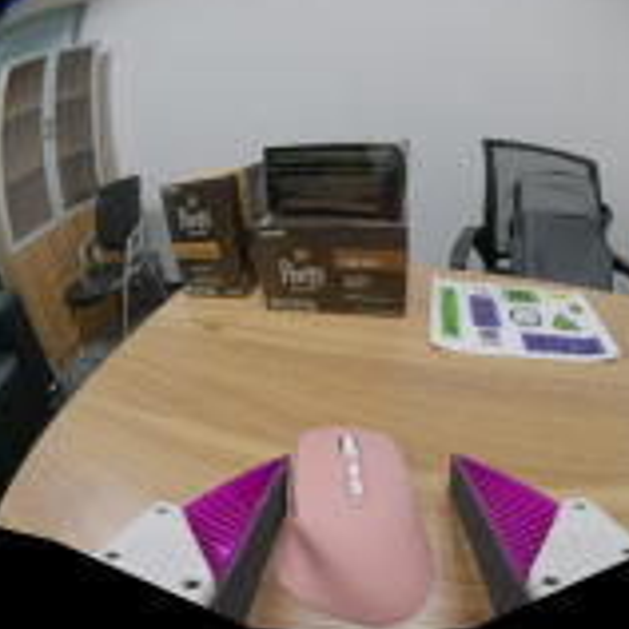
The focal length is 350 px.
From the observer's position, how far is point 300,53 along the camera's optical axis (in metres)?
1.252

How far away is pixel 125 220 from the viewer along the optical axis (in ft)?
5.433

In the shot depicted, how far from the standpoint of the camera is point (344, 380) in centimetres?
27.8

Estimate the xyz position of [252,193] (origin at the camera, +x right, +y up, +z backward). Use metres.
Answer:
(-0.076, 0.143, -0.392)

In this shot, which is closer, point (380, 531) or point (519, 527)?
point (519, 527)

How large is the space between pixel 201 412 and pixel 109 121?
7.718 feet

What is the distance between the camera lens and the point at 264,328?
354mm

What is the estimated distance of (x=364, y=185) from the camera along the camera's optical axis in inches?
11.63

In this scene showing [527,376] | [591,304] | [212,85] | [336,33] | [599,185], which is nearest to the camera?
[527,376]

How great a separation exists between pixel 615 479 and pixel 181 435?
320 millimetres

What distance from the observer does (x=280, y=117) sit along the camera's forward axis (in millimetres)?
1450

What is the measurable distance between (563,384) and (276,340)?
0.266m

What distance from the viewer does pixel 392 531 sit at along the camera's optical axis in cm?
14.2

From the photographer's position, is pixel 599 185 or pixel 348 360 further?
pixel 599 185

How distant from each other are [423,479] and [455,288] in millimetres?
254

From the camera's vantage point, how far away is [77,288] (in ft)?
5.289

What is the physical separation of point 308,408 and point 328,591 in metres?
0.143

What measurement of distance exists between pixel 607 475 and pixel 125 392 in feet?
1.322

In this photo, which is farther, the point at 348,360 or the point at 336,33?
the point at 336,33

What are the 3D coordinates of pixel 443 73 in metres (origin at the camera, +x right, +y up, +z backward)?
(0.491, 1.010, -1.113)

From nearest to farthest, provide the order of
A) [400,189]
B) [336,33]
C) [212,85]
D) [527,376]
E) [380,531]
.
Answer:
[380,531] < [527,376] < [400,189] < [336,33] < [212,85]

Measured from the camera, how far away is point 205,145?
1643mm

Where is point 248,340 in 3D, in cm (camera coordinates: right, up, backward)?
(-6.5, -2.5, -34.0)
